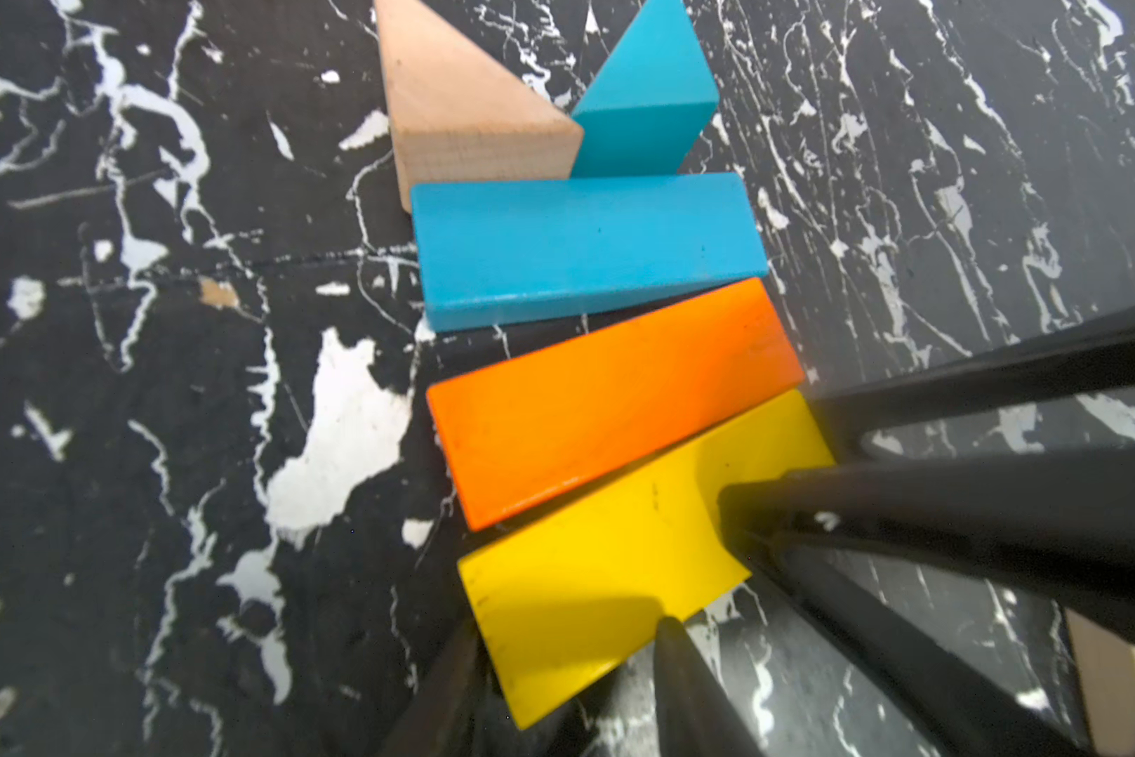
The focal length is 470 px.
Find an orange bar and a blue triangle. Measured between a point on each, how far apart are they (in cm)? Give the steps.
Orange bar: pixel (542, 420), depth: about 9.1 cm
Blue triangle: pixel (646, 108), depth: about 10.6 cm
Gap across the image: about 6.8 cm
Depth gap = 10.6 - 9.1 = 1.5 cm
Distance = sqrt(gap across the image^2 + depth gap^2) = sqrt(6.8^2 + 1.5^2) = 7.0 cm
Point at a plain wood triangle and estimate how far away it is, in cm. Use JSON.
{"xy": [477, 128], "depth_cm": 9.8}
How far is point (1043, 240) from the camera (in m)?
0.18
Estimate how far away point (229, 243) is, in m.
0.11
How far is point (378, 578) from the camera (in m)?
0.10
